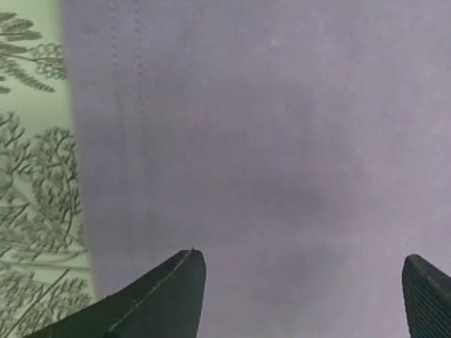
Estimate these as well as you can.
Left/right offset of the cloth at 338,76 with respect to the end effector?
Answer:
0.5 inches right
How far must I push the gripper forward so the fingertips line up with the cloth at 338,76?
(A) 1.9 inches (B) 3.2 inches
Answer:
(A) 1.9 inches
